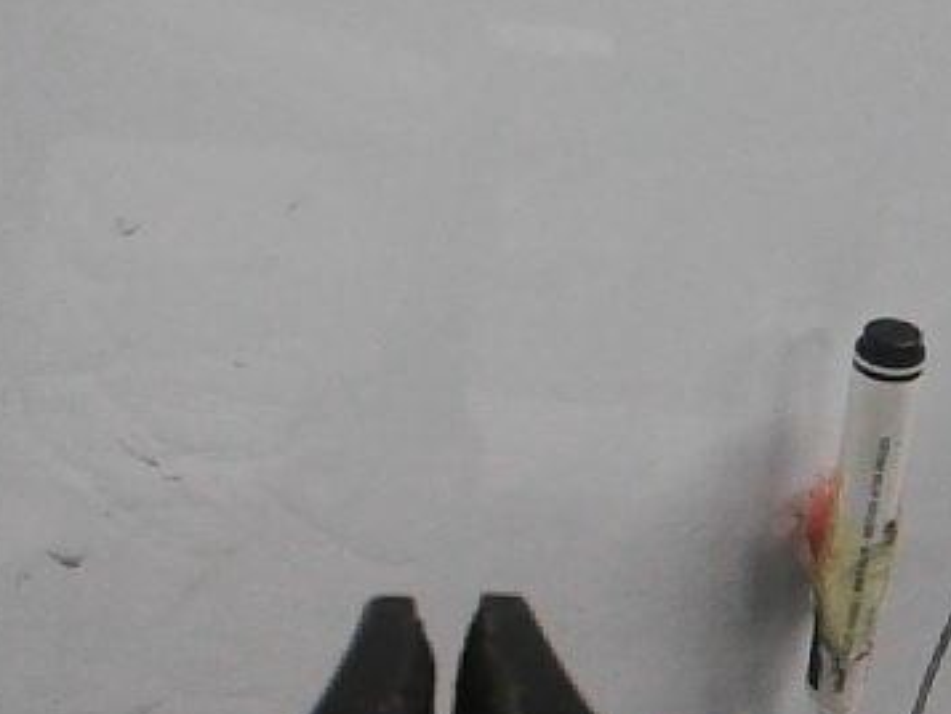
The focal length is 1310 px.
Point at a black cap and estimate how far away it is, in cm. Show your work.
Position in the image: (891, 345)
Endpoints: (856, 349), (923, 349)
Size in pixels = 923 - 856 = 67 px
True size ≈ 1.5 cm
Distance from the camera = focal length * true size / size in pixels = 1310 * 1.5 / 67 = 29.3 cm
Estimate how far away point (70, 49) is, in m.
0.223
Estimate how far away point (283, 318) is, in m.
0.260
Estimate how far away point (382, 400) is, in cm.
27.7
